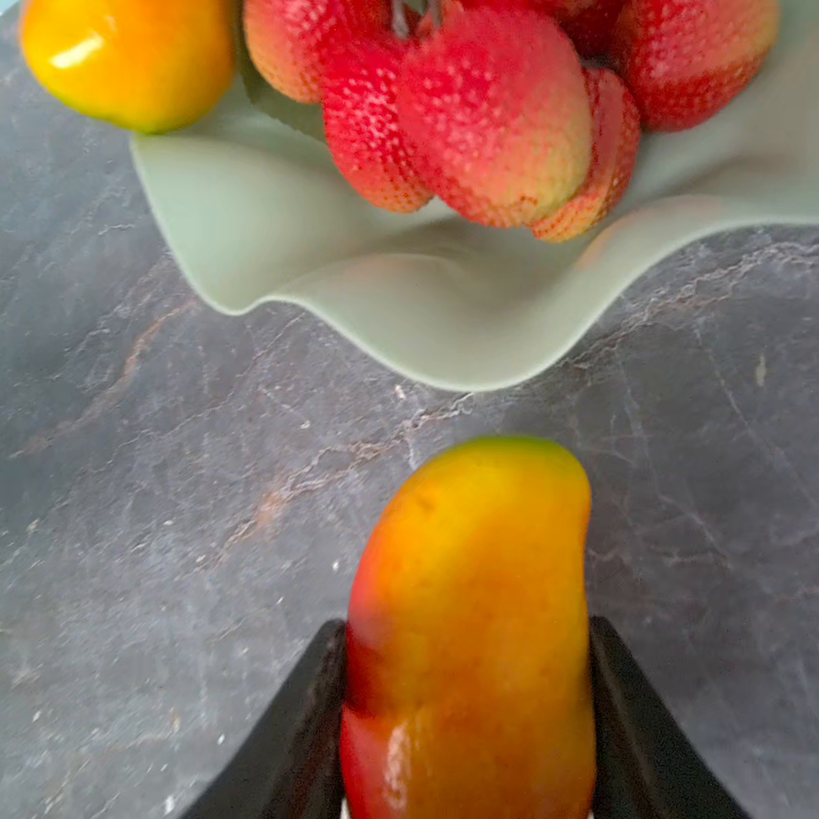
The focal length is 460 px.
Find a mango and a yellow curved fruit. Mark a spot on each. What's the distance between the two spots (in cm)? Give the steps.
Mango: at (467, 706), depth ≈ 7.2 cm
Yellow curved fruit: at (135, 61), depth ≈ 10.7 cm
Offset across the image ≈ 14.2 cm
Depth offset = 10.7 − 7.2 = 3.5 cm
Distance = √(offset across the image² + depth offset²) = √(14.2² + 3.5²) = 14.6 cm
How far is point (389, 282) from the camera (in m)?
0.105
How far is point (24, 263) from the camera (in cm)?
27.7
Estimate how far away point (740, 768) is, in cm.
10.5
